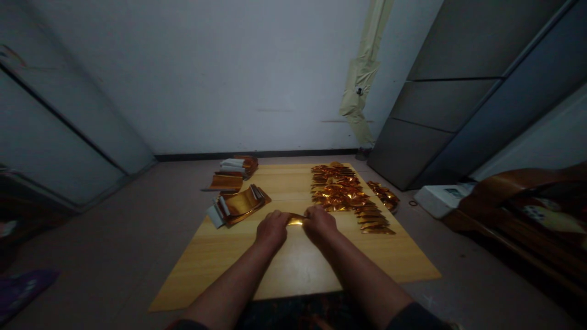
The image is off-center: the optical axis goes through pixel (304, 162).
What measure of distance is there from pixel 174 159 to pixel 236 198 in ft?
6.52

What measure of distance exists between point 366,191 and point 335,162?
10.08 inches

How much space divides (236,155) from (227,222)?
0.41 m

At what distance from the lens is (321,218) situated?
384 millimetres

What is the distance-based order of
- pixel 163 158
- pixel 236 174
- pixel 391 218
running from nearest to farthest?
pixel 391 218 < pixel 236 174 < pixel 163 158

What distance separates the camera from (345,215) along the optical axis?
0.47 metres

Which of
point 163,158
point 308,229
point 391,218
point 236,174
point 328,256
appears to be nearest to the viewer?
point 328,256

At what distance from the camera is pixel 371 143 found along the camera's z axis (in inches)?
78.61

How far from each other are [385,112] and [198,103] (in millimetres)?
2020

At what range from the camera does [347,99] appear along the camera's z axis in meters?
1.43

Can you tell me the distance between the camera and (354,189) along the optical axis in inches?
21.50

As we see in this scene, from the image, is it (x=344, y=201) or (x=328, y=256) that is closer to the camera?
(x=328, y=256)

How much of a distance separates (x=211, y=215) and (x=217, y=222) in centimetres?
4.6

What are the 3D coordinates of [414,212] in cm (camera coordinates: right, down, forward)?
(87.2, 52.4, 114.8)

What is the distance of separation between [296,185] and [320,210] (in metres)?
0.22

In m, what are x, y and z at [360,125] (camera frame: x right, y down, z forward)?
(0.698, -0.622, 1.801)

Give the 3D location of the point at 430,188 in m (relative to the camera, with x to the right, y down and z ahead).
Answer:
(0.968, 0.265, 1.112)

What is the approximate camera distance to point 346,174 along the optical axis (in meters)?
0.67

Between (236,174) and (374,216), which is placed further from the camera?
(236,174)

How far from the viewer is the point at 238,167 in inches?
23.20

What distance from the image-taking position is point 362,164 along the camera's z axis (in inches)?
69.04

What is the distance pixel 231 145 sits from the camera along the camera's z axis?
5.585 ft

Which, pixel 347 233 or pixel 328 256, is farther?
pixel 347 233
